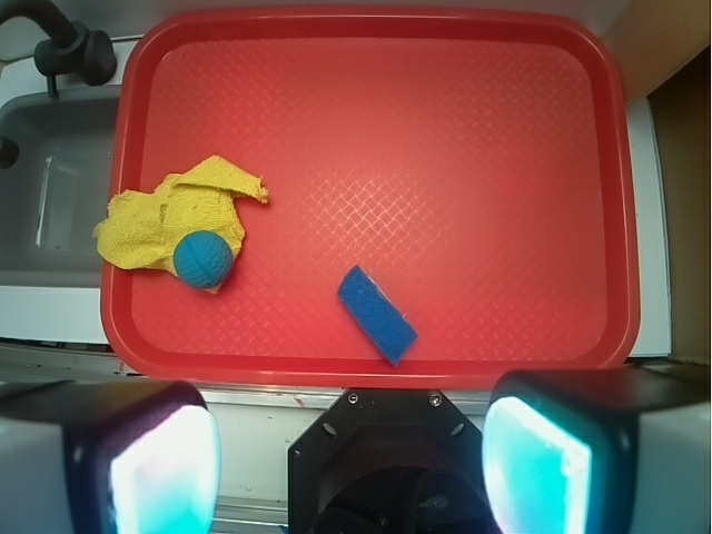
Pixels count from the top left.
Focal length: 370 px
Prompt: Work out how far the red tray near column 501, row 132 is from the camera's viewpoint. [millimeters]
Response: ~291 mm

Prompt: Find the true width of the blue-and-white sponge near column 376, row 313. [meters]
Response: ~0.028 m

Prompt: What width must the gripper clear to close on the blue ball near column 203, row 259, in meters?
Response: ~0.037 m

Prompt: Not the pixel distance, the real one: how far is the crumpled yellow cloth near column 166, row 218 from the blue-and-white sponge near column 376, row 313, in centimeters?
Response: ~17.1 cm

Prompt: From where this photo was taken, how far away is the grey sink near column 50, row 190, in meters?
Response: ~0.325 m

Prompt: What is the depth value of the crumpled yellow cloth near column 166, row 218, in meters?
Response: ~0.271 m

